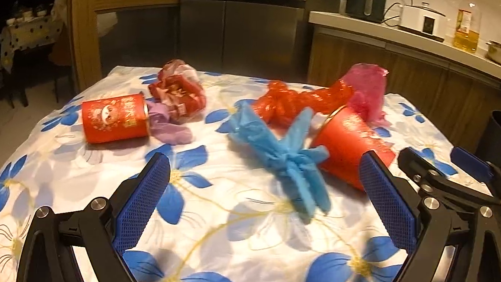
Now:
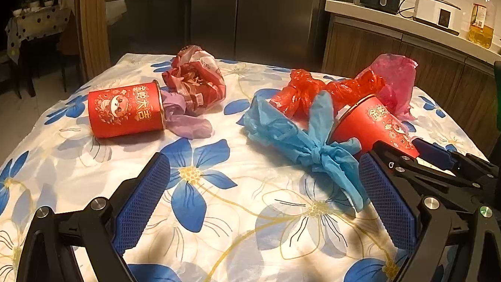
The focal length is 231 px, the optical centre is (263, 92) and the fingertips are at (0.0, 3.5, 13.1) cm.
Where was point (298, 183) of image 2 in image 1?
[269, 183]
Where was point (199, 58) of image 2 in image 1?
[182, 71]
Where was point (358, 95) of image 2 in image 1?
[328, 103]
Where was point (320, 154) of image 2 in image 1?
[286, 160]
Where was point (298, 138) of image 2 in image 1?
[268, 143]
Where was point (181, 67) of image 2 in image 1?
[165, 79]
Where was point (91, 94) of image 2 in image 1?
[84, 104]
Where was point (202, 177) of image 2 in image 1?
[182, 178]
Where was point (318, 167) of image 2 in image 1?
[285, 172]
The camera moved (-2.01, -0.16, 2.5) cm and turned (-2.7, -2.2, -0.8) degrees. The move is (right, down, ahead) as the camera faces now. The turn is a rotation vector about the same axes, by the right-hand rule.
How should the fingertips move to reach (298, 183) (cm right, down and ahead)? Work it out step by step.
Match in image 1: (269, 183)
Lens distortion: too large to triangulate
Estimated depth ~ 20.5 cm
Right of the camera ~ 3.3 cm
Down from the camera ~ 8.6 cm
Offset = (right, down, depth) - fingertips = (3.3, 8.6, 20.5) - (0.0, 3.5, 13.1) = (3.3, 5.1, 7.4) cm
Would the fingertips close on that exact spot? no
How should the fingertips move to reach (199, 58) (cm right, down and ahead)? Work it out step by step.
Match in image 1: (182, 71)
Lens distortion: small
Without the rotation = (182, 71) rotated by (2.7, 2.2, 0.8) degrees = (192, 59)
Disparity in x = 192 - 199 = -7 px, too small to triangulate
Estimated depth ~ 30.6 cm
Right of the camera ~ -8.9 cm
Down from the camera ~ -4.7 cm
Offset = (right, down, depth) - fingertips = (-8.9, -4.7, 30.6) - (0.0, 3.5, 13.1) = (-8.9, -8.2, 17.5) cm
Would the fingertips close on that exact spot? no
